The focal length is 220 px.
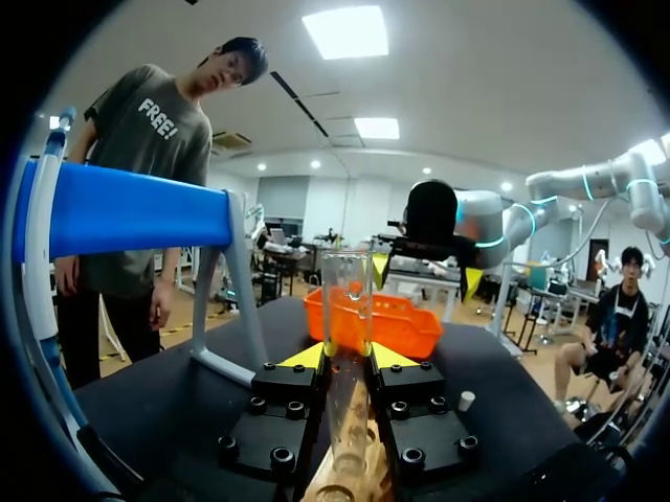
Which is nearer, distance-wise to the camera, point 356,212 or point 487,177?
point 487,177

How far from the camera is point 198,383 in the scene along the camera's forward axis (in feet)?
0.767

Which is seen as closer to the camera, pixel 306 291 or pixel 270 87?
pixel 270 87

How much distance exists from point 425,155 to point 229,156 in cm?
398.6

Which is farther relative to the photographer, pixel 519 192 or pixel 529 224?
pixel 519 192

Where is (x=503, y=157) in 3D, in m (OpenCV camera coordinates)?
(2.549, -1.696, 2.655)

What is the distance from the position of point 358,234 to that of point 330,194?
4.139ft

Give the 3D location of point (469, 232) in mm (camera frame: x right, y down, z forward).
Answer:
(247, -58, 395)

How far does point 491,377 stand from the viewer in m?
0.323

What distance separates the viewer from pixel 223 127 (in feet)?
8.797

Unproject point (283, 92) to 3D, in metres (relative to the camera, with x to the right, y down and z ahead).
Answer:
(-0.731, -1.970, 1.960)

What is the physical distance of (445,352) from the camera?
43.4cm

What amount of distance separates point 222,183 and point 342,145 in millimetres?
3181

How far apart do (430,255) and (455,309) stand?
3821 mm

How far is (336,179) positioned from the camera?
5.313 meters

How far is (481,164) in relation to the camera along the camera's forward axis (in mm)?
3117

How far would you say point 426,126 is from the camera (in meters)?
2.471

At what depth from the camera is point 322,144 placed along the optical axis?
362.6 cm

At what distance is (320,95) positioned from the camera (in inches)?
80.98

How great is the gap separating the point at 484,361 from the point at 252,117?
3.562m

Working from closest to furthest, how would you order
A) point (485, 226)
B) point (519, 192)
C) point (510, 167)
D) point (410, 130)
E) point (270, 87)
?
point (485, 226) < point (270, 87) < point (410, 130) < point (510, 167) < point (519, 192)

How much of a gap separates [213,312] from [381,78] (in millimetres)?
3099

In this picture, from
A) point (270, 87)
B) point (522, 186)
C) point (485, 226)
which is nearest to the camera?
point (485, 226)
